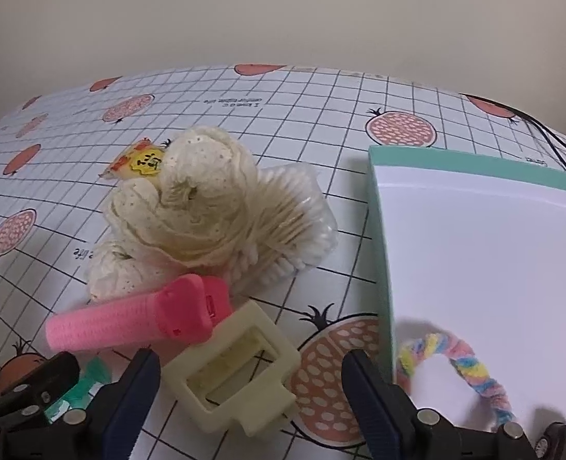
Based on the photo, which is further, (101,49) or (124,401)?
(101,49)

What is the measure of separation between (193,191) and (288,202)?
4.9cm

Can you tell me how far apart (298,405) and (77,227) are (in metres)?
0.211

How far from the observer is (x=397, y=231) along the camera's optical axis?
18.2cm

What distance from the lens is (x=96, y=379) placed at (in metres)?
0.133

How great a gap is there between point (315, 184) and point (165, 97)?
0.892 ft

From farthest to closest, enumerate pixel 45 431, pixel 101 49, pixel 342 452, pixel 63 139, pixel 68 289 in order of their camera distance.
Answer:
1. pixel 101 49
2. pixel 63 139
3. pixel 68 289
4. pixel 342 452
5. pixel 45 431

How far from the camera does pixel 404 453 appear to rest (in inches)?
2.33

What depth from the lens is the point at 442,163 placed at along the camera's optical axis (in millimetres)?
192

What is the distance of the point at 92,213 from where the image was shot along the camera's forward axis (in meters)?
0.224

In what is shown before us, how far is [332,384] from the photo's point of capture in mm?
131

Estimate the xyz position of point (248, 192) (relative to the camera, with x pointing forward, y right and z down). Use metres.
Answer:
(0.145, -0.016, -0.017)

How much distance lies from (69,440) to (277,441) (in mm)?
92

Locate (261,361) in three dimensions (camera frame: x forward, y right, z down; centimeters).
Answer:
(14.0, -0.9, 6.1)

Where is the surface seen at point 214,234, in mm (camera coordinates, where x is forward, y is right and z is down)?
(141, -31, 2)

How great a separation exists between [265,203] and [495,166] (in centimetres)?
16.6

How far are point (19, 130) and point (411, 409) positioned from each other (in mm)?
667

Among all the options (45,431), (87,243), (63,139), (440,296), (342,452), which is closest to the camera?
(45,431)

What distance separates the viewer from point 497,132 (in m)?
0.259

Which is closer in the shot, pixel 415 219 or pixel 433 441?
pixel 433 441

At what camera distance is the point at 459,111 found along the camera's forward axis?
28.2cm

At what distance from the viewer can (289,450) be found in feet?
0.368

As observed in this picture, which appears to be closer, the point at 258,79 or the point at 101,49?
the point at 258,79
